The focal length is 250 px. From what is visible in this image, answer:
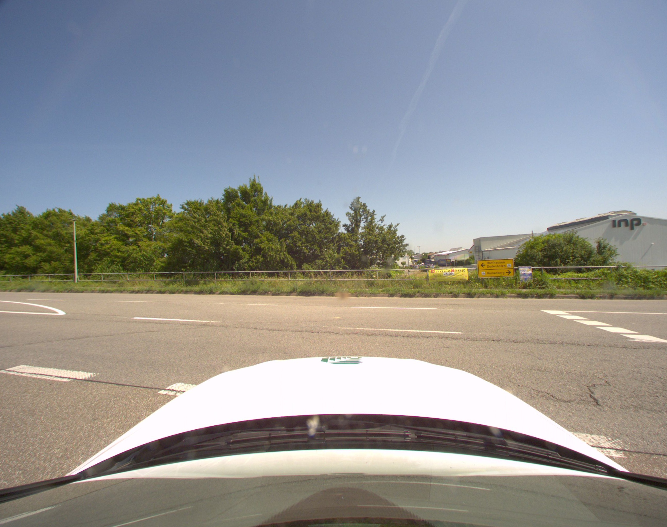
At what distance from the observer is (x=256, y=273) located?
65.5ft

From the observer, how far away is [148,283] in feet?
66.7

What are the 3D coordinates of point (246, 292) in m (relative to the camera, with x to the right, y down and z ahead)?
(-5.30, 1.75, 14.47)

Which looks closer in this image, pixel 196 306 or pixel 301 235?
pixel 196 306

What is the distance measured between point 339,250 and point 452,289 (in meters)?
9.21

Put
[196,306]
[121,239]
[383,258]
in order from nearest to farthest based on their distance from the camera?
1. [196,306]
2. [383,258]
3. [121,239]

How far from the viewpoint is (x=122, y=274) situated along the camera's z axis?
22152 mm

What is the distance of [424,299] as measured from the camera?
10.9 meters

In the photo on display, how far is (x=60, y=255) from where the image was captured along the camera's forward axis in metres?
27.4

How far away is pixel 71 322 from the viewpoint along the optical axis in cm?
724

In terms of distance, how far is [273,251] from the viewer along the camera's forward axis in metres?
18.9

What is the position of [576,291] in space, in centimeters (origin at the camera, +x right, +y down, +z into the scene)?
(1030, 125, 1077)

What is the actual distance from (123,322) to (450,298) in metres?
11.8

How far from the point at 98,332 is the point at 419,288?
38.2 ft

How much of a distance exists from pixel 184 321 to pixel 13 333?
364cm

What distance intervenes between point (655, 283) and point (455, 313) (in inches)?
499

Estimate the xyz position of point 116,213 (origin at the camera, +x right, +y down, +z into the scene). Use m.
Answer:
(-23.48, -5.06, 26.48)

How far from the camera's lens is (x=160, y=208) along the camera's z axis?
24869 millimetres

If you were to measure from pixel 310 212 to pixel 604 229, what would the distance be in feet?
158

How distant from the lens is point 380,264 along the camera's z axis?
64.2 ft

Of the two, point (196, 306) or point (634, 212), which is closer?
point (196, 306)

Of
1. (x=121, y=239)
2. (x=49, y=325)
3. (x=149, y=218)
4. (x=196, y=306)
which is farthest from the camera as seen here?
(x=149, y=218)
